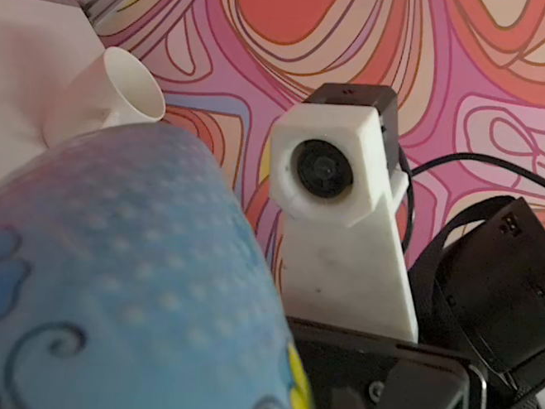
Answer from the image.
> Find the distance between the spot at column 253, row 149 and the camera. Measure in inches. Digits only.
31
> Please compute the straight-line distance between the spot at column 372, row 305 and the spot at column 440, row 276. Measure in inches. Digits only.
3
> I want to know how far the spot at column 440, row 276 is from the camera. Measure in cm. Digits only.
25
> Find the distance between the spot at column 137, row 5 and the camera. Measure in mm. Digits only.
817
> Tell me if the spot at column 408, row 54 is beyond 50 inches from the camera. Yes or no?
no
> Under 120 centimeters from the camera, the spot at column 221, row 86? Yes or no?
yes
